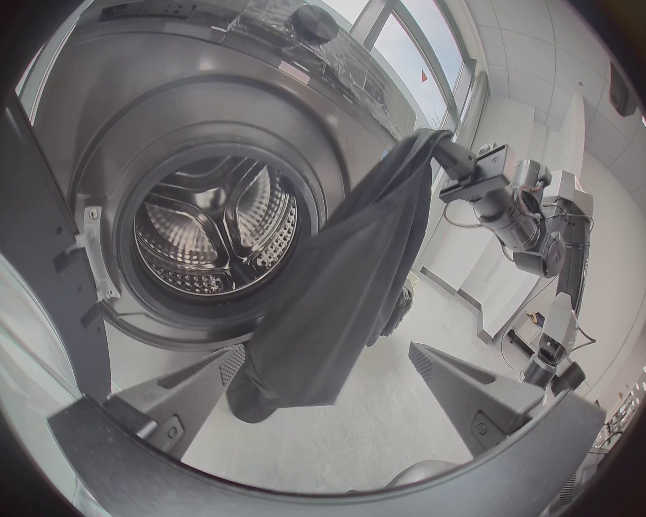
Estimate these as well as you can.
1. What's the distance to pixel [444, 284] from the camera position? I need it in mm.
2040 mm.
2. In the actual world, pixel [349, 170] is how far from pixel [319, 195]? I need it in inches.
2.7 in.
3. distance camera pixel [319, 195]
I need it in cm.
28.5 cm.
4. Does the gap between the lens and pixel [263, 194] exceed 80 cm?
No.
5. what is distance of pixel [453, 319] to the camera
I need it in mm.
1383 mm.
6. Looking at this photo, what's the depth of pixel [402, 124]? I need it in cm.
27.7 cm.
